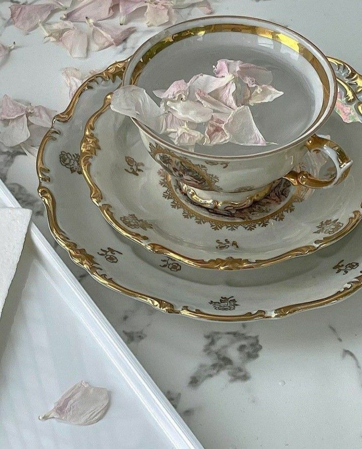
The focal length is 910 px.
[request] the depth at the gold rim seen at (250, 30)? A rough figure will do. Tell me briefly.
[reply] Close to 427 millimetres.
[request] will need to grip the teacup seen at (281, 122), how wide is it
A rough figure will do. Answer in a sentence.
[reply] I'd estimate 102 millimetres.
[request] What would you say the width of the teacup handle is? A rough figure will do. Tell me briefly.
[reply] 26 millimetres, roughly.
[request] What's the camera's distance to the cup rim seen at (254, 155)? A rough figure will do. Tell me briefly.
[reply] Looks like 371 millimetres.
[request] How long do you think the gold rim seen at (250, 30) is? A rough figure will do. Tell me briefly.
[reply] Roughly 94 millimetres at its longest.
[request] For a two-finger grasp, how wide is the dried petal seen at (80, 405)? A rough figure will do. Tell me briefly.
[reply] The dried petal seen at (80, 405): about 17 millimetres.
